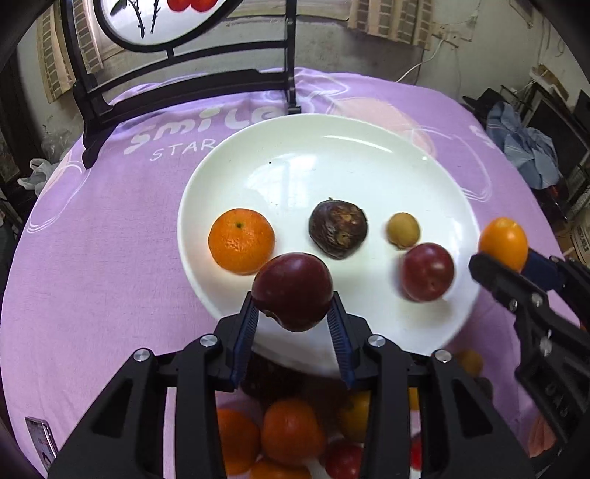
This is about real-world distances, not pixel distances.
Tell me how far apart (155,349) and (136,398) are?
106 mm

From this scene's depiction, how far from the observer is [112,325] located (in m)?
0.134

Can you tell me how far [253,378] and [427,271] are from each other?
0.124 meters

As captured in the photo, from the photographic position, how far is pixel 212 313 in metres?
0.115

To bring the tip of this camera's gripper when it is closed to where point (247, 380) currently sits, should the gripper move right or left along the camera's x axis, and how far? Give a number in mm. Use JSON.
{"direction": "left", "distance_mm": 25}

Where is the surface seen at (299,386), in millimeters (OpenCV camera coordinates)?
(5, 87, 118)

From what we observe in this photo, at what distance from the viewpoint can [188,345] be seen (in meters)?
0.073

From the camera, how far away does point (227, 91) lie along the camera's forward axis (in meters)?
0.274

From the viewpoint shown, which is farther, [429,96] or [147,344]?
[429,96]

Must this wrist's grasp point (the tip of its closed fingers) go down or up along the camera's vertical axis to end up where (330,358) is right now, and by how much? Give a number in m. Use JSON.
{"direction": "down", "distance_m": 0.030}

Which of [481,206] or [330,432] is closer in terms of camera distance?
[330,432]

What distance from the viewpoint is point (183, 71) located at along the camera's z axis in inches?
25.67

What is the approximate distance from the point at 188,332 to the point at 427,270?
16.6 cm

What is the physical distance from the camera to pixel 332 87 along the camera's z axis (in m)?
0.326

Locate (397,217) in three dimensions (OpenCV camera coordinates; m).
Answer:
(0.084, -0.020, 0.165)

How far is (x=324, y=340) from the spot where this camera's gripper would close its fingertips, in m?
0.033

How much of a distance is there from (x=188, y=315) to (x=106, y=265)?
0.104m

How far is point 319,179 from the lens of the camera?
212mm

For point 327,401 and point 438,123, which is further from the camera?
point 438,123

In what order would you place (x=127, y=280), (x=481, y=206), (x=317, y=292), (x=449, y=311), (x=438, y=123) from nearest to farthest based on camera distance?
(x=317, y=292)
(x=449, y=311)
(x=127, y=280)
(x=481, y=206)
(x=438, y=123)

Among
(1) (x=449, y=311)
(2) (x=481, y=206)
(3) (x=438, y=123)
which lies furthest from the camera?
(3) (x=438, y=123)

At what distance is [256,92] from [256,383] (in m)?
0.381

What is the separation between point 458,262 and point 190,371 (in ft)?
0.654

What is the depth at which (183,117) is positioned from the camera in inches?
10.88

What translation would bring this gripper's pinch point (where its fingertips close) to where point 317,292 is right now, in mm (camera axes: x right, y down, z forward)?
(12, -12, -29)

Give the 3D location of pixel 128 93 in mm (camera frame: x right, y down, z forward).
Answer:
(-372, -342, 329)

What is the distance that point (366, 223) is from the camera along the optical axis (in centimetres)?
15.9
